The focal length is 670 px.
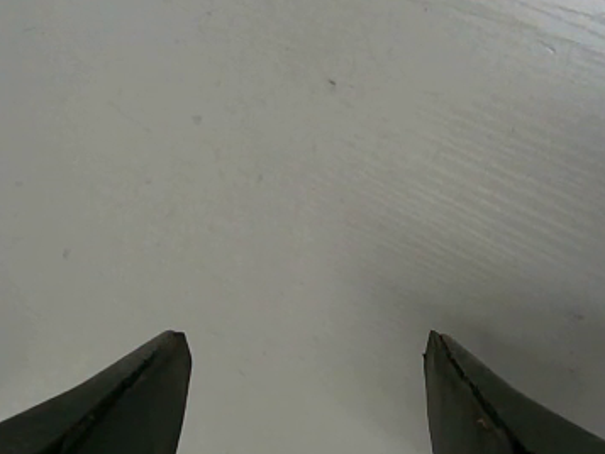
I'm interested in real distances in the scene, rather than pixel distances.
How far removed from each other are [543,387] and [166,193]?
19.1 cm

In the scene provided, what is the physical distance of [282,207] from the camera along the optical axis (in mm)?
291

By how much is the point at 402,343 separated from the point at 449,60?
113mm

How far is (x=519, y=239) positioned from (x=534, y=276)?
0.049 ft

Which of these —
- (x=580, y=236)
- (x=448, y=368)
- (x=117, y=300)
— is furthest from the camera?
(x=117, y=300)

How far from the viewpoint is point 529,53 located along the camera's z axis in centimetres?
22.7

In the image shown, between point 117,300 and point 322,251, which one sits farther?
point 117,300

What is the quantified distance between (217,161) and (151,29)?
6.7cm

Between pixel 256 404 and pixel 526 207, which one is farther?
pixel 256 404

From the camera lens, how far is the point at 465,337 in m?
0.258

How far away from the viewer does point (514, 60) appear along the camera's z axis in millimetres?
230

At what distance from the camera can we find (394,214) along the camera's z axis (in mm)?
264

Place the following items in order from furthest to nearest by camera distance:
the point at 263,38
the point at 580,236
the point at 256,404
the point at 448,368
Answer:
the point at 256,404, the point at 263,38, the point at 580,236, the point at 448,368

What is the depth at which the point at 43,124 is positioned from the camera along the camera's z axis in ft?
1.174

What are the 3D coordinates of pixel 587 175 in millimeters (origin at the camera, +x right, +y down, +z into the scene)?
(98, -18, 224)

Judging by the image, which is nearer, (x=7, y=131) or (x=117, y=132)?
(x=117, y=132)

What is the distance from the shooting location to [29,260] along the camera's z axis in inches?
15.22

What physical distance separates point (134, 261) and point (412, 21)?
0.184 metres

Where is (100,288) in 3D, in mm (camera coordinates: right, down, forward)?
(-108, 34, 361)

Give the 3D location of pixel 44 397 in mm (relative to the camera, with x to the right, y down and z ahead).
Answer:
(-158, 104, 406)

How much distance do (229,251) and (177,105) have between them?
0.231ft

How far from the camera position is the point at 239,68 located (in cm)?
28.9

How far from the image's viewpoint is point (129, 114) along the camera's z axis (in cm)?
32.5
